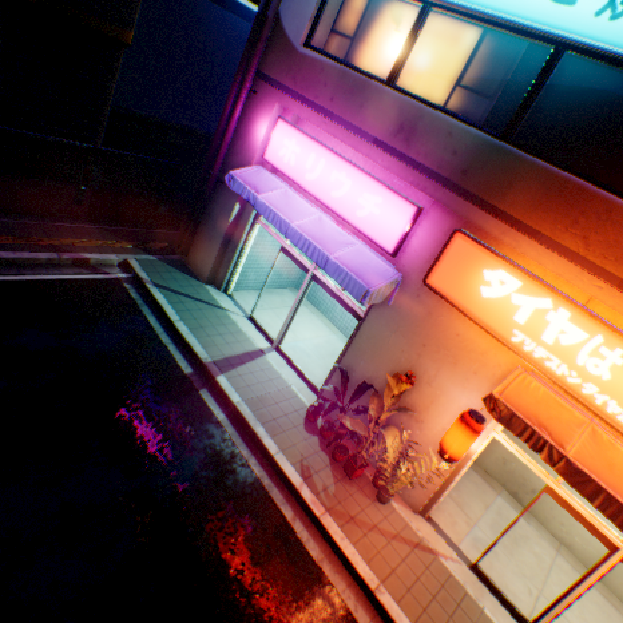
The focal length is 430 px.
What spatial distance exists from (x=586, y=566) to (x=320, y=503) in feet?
21.0

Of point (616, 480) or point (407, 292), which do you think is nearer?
point (616, 480)

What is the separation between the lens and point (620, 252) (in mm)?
5776

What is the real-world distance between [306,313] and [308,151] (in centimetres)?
549

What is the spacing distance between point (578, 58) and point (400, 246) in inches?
167

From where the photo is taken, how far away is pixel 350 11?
9115 mm

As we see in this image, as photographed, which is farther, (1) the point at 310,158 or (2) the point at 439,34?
(1) the point at 310,158

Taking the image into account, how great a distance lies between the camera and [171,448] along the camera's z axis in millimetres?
7957

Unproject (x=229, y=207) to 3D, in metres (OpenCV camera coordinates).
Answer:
(-2.21, -2.84, 11.51)

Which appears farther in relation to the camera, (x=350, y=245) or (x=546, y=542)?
(x=546, y=542)

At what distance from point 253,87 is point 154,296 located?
5.85m

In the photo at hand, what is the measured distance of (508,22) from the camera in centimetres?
631

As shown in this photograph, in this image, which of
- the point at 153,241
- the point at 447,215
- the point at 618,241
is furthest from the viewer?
the point at 153,241

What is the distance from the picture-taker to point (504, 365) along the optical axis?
731 centimetres

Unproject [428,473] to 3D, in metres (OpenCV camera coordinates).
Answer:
(2.20, 2.99, 8.16)

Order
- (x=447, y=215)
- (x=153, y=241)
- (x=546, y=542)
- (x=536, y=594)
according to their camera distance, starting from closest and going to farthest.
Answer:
(x=447, y=215), (x=536, y=594), (x=546, y=542), (x=153, y=241)

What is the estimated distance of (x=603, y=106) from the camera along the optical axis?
245 inches

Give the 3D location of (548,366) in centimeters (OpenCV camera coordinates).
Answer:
(377, 86, 667)

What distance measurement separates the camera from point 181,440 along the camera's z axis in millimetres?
8173

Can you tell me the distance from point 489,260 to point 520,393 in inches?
88.0

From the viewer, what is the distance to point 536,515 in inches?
400

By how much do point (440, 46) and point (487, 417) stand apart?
23.3ft

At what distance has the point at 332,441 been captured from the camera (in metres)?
8.69
